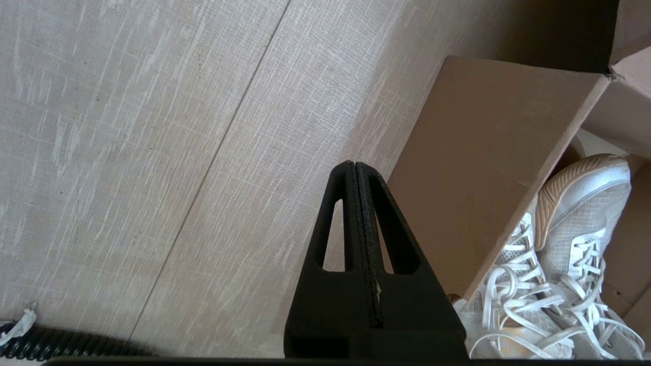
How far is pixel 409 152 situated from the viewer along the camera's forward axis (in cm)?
27.9

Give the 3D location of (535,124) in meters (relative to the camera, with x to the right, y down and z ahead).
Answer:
(0.111, -0.033, 0.174)

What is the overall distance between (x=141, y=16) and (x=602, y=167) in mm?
363

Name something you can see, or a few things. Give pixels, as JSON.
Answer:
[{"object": "box wall", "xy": [473, 168]}]

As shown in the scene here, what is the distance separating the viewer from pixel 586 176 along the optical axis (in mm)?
276

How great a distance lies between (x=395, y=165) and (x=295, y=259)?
12.4 centimetres

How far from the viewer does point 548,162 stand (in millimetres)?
165

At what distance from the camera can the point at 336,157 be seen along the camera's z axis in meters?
0.267

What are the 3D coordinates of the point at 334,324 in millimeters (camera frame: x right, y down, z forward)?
(2, 28, 67)

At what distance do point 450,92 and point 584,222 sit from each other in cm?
17.5

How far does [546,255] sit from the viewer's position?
11.76 inches

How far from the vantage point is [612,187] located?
0.278m

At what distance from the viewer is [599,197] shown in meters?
0.281

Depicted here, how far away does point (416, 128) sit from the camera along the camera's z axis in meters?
0.276
